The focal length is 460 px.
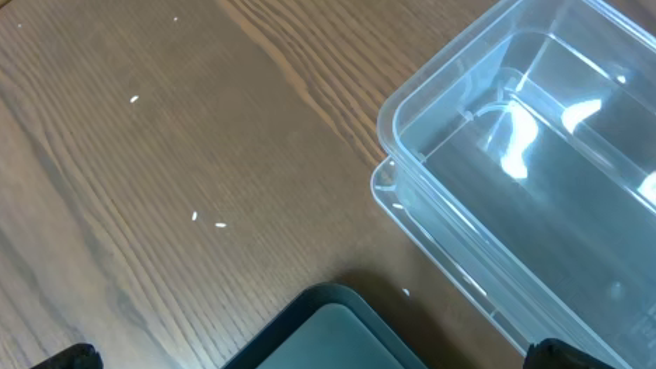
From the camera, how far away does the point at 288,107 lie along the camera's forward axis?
0.353 meters

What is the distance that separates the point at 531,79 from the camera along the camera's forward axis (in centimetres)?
31.5

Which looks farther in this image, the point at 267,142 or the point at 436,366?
the point at 267,142

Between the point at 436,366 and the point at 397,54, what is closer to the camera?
the point at 436,366

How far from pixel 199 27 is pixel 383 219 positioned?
8.80 inches

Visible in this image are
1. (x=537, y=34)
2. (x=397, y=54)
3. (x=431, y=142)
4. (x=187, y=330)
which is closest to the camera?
(x=537, y=34)

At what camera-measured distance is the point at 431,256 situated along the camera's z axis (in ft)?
1.008

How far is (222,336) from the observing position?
11.90 inches

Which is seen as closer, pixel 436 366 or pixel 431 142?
pixel 436 366

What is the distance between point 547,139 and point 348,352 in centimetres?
20.2

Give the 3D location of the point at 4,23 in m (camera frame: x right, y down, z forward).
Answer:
(-0.291, -0.145, 0.403)

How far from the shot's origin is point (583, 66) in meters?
0.272

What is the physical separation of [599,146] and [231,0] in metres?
0.305

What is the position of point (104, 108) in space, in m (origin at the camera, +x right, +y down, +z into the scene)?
(-0.182, -0.061, 0.366)

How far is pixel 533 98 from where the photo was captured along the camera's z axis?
0.328 metres

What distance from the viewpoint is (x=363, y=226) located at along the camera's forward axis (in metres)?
0.319

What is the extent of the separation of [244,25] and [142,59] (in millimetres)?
90

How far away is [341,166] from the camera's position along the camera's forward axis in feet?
1.097

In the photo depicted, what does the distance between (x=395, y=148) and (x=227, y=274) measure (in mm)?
160

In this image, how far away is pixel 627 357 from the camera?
28.0 cm

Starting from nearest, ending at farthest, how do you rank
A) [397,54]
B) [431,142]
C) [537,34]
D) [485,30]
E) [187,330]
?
[485,30] → [537,34] → [187,330] → [431,142] → [397,54]

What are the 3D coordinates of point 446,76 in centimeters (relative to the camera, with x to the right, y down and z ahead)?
(6.3, -5.8, 25.0)

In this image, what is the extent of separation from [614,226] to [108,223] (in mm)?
356
